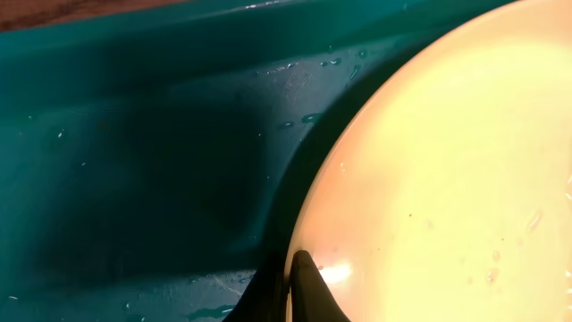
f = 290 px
Question: which one is more distant point [500, 261] or point [310, 273]
Answer in a sentence.
Answer: It's point [500, 261].

Question: What depth does the camera see the tray at [134, 161] at? Round it. Answer in a sentence.
Answer: Its depth is about 9 cm.

Question: Please report the distance between the lens and point [200, 63]. Round it. Tell me briefly.
Answer: Somewhere near 8 cm.

Question: Find the distance between point [304, 196] and the tray at [134, 161]. Round it. Tell me briefly.
Answer: Roughly 5 cm in a straight line.

Question: please estimate depth for point [279, 109]
Round it. Answer in a sentence.
Answer: Point [279, 109] sits about 9 cm away.

Question: how far away is point [497, 140] from the camera in this shot
Round it. Tell me briefly.
Answer: Close to 10 cm.

Question: What distance separates point [304, 196] from the camera? Round it. Tell me briefly.
Answer: Estimated at 10 cm.

